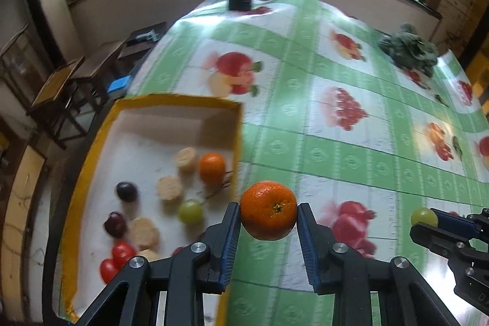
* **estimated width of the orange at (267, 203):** 1.3 inches.
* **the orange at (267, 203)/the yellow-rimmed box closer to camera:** The orange.
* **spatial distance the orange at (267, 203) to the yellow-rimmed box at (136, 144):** 8.5 inches.
